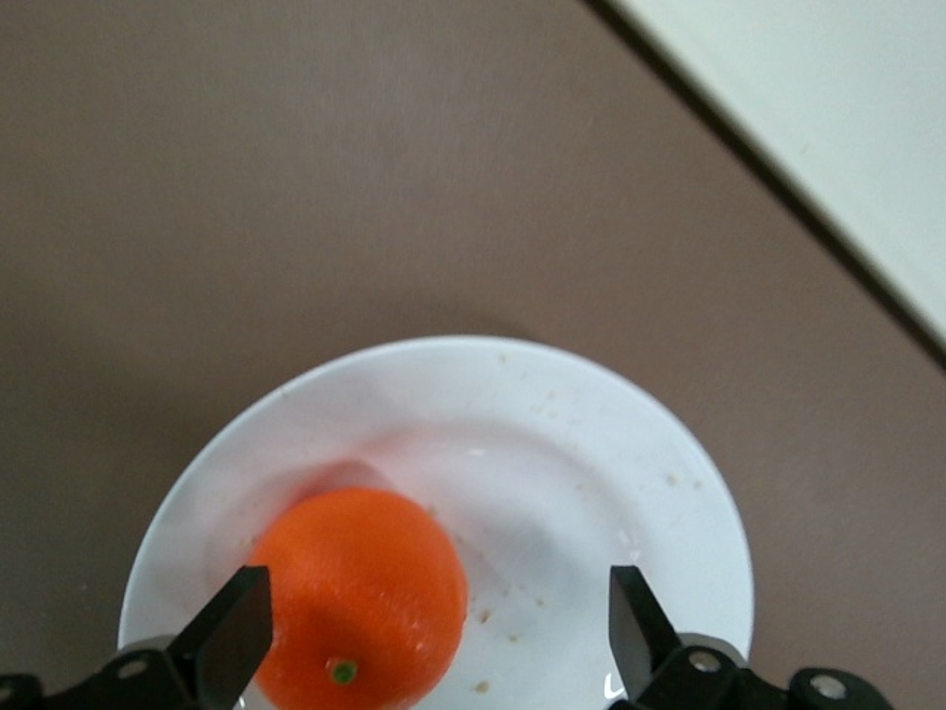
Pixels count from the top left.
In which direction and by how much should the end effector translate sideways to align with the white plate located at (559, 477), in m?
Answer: Right by 0.041 metres
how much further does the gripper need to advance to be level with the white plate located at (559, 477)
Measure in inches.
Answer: 2.0 inches
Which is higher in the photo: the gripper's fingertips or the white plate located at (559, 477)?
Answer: The white plate located at (559, 477)
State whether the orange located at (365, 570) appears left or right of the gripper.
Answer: Left
